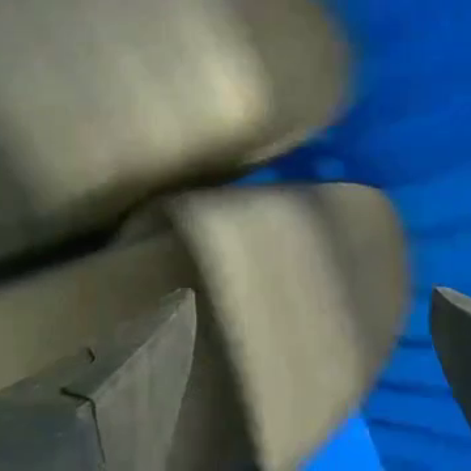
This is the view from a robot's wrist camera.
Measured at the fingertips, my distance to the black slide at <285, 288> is 41 mm.
